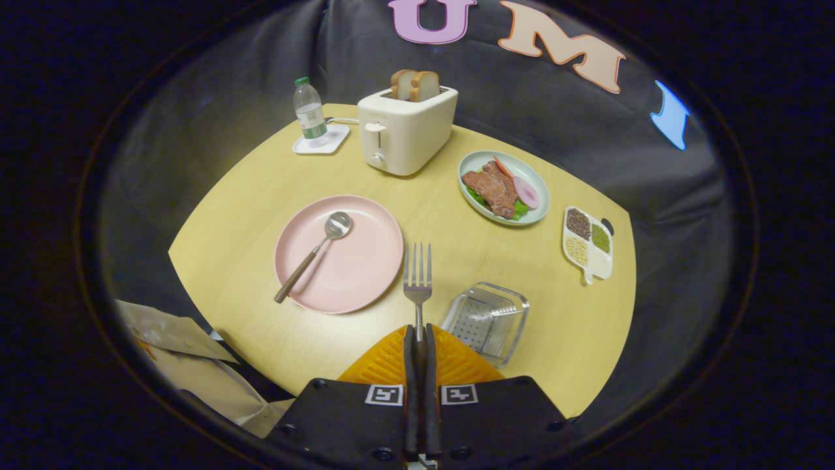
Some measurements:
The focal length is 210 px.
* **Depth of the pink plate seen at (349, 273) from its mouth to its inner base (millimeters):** 25 mm
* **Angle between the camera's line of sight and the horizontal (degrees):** 65°
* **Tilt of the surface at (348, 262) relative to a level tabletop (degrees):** 0°
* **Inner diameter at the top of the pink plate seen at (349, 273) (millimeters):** 198 mm
